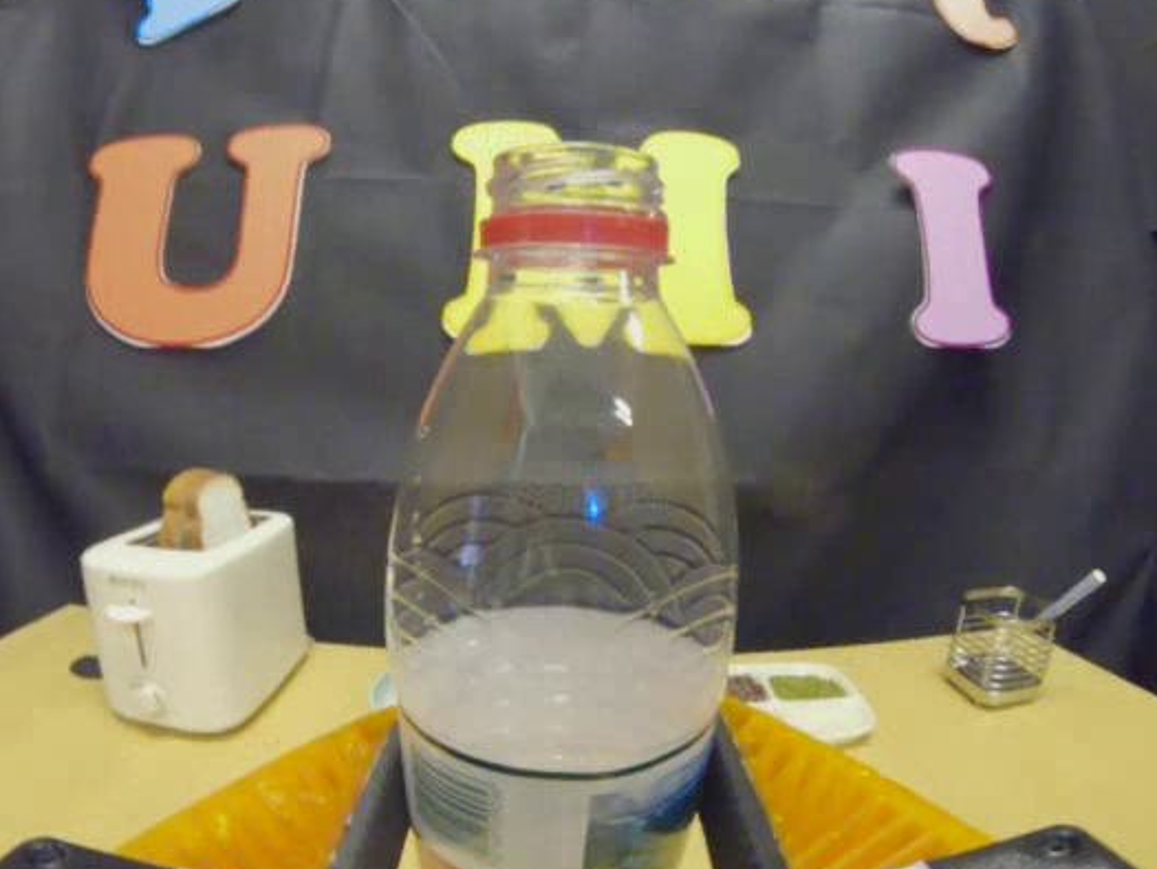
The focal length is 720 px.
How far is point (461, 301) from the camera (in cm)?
75.7
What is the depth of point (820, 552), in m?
0.789
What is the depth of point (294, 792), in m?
0.105
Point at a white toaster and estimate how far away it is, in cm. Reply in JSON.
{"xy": [199, 609], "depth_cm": 46.0}
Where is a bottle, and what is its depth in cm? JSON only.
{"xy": [560, 521], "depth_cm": 9.7}
